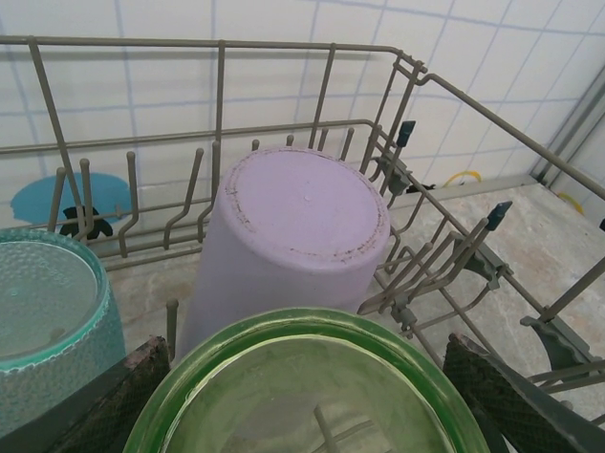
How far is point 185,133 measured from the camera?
30.9 cm

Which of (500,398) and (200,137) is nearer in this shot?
(500,398)

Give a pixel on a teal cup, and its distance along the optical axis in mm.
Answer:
(45,314), 116 mm

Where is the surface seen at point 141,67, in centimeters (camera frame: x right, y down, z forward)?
(-11.4, -11.2, 26.3)

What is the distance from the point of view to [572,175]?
0.692 ft

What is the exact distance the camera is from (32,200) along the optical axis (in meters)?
0.292

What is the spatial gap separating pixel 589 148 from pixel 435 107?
29.7 cm

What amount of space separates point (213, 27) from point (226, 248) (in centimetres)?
21.2

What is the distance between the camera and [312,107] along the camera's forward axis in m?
0.346

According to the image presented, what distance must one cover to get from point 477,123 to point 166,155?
36.7 cm

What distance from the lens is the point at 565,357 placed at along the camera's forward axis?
221mm

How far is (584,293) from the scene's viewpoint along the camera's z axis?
37.8 cm

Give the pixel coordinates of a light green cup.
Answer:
[303, 400]

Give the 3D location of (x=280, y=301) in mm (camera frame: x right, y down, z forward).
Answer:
(-7, 24, 117)

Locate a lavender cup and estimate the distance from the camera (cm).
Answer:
(294, 228), 11.7 cm

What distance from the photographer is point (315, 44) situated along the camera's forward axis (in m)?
0.303

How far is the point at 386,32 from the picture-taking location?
0.326m

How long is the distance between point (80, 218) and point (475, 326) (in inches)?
13.74

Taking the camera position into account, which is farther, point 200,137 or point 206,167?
point 206,167

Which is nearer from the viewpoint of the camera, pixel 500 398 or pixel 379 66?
pixel 500 398
